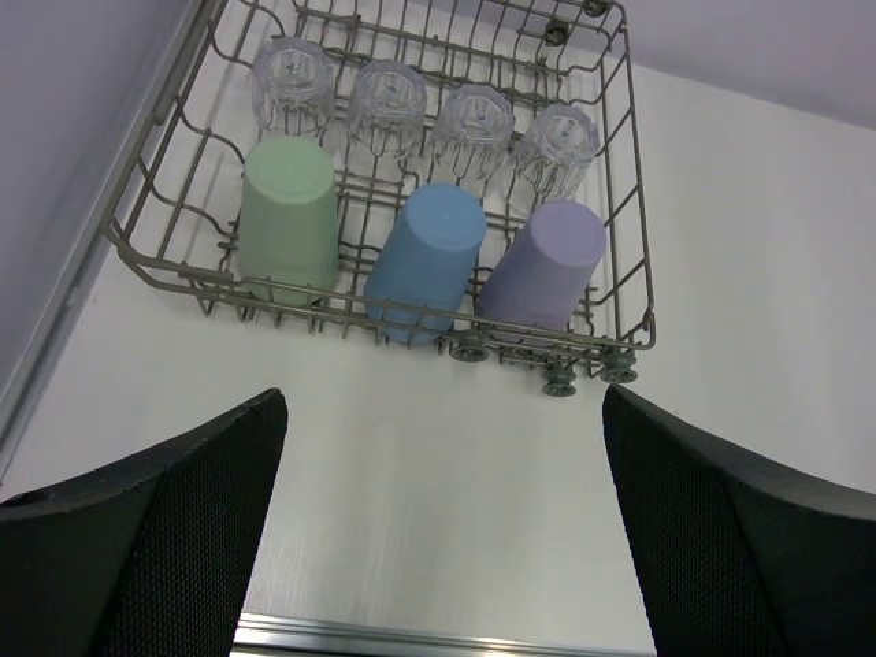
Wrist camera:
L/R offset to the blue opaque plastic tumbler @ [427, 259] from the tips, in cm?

1.1 centimeters to the left or so.

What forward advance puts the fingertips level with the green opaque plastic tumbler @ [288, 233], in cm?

Around 21.6 centimeters to go.

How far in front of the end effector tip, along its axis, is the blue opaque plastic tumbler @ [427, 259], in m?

0.198 meters more.

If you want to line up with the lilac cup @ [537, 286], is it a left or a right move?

The answer is right.

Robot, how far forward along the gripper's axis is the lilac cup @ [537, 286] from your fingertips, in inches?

Roughly 8.2 inches.

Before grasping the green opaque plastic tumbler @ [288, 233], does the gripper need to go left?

Yes

